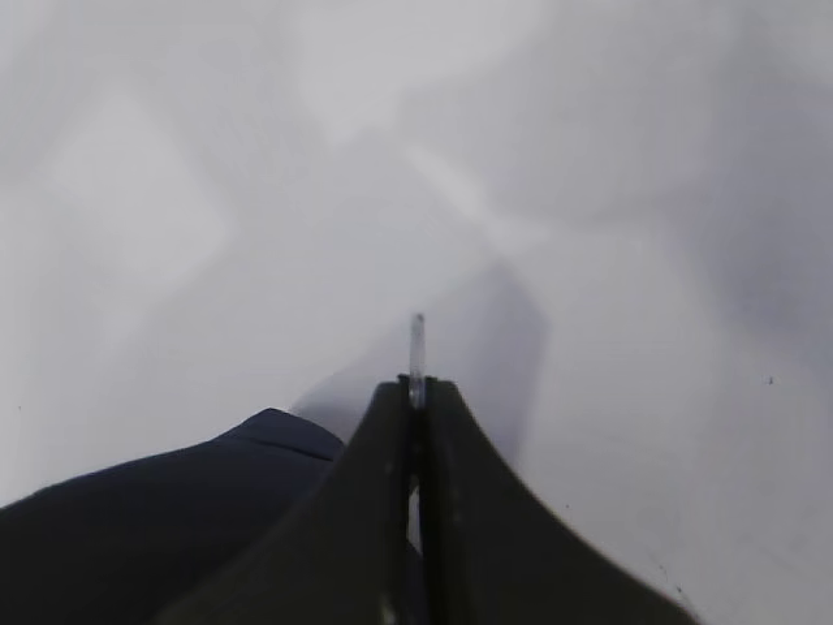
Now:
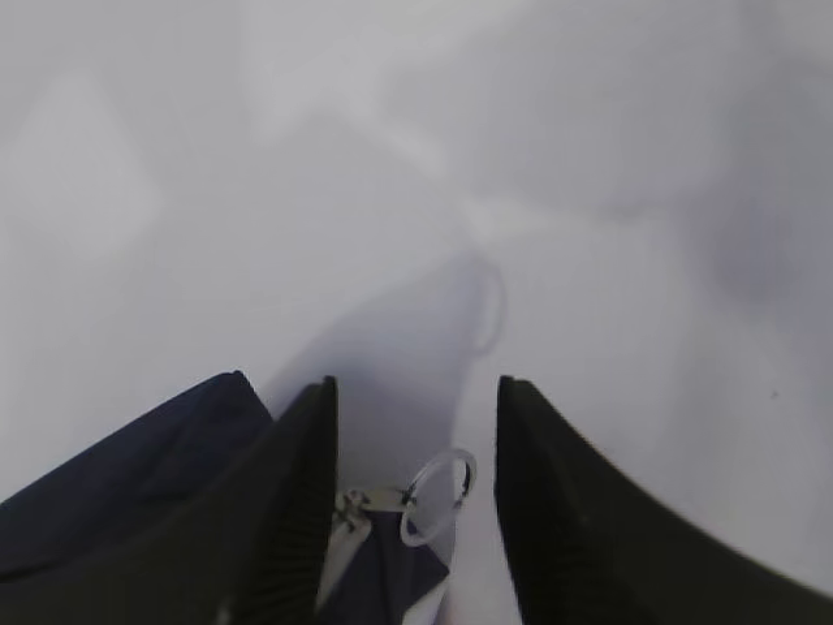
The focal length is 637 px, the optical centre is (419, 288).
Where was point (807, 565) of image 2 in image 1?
[801, 550]
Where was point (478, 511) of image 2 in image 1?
hidden
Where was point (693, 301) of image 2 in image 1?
[684, 295]
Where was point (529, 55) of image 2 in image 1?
[523, 66]
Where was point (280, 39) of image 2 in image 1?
[287, 57]
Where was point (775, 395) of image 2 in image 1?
[765, 384]
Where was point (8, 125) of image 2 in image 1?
[27, 144]
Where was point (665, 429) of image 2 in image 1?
[660, 419]
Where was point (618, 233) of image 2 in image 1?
[611, 232]
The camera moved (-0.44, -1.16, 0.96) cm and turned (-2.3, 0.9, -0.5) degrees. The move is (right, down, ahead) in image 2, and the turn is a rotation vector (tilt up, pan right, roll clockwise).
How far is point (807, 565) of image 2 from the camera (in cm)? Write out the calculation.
Same point in image 1: (801, 550)
Lens distortion: small
Corrected for the turn = (801, 550) rotated by (2.3, -0.9, 0.5) degrees = (780, 522)
Parallax in y = 522 - 565 = -43 px
Pixels from centre = 522 - 288 = 234 px
Depth = (focal length * move down - pixels from centre * move ahead) / parallax = (637 * (-1.16) - 234 * 0.96) / (-43) = (-738.92 - 224.64) / (-43) = -963.56 / (-43) = 22.4 cm
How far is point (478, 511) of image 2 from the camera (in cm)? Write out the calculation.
Same point in image 1: hidden, so can't triangulate
Estimated depth: about 26.4 cm
